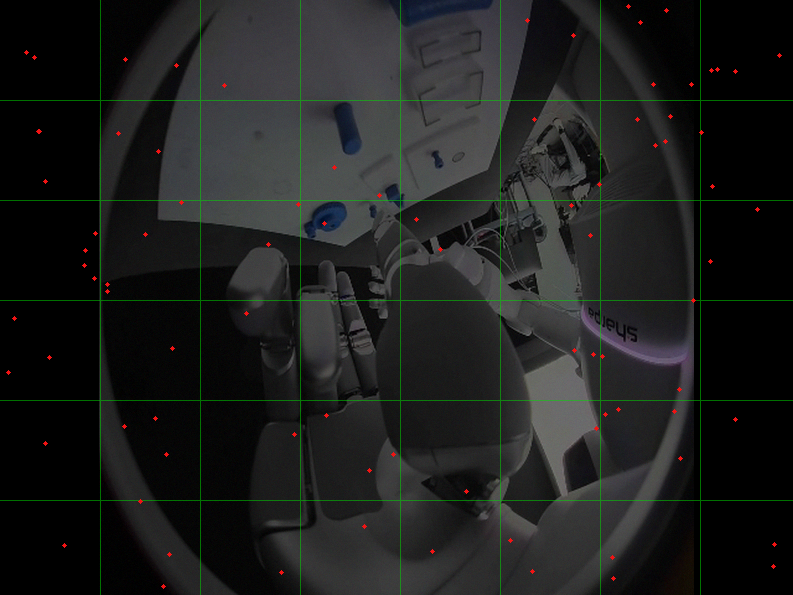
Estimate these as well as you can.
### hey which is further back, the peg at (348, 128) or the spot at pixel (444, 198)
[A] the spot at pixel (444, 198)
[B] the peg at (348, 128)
A

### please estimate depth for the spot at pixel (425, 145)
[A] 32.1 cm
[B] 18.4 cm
B

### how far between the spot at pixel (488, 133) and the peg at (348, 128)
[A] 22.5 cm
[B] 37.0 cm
A

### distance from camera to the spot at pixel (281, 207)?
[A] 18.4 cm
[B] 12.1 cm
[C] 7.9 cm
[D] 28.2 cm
A

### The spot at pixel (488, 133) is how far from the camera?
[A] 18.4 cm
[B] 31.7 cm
A

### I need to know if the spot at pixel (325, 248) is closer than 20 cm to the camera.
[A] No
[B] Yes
A

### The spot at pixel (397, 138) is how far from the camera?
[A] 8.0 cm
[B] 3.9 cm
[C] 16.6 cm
C

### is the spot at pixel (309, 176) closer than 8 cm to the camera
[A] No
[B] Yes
A

